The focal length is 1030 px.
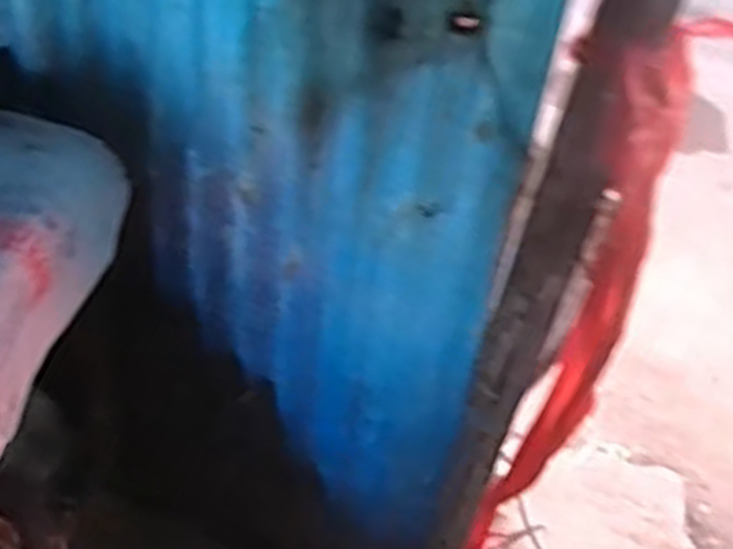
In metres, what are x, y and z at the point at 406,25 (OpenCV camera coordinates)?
(0.028, -0.226, 0.992)

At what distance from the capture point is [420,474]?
139.9 cm

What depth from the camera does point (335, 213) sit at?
3.771 ft

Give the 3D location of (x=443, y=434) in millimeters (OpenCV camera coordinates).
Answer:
(89, 203, 1343)

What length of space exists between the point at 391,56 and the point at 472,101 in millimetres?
88

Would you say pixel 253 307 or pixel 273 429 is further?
pixel 273 429

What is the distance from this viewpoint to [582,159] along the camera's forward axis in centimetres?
107.3

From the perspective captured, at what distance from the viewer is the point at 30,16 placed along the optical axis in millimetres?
1178

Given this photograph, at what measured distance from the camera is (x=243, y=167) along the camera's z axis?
116.5 cm

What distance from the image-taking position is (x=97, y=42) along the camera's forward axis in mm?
1171

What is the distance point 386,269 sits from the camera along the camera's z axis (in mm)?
1178

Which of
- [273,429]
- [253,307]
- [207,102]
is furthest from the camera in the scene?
[273,429]

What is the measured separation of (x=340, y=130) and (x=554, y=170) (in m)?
0.212

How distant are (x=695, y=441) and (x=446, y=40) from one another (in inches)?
64.84

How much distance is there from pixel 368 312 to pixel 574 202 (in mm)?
267

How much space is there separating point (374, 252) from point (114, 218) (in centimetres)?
30.8

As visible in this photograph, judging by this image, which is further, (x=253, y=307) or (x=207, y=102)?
(x=253, y=307)

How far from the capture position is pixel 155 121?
46.72 inches

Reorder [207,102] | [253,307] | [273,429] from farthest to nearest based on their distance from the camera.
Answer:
[273,429], [253,307], [207,102]

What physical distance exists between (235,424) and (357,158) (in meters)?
0.551

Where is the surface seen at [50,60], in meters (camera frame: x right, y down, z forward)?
(-0.380, -0.259, 1.206)

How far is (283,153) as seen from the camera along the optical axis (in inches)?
44.06
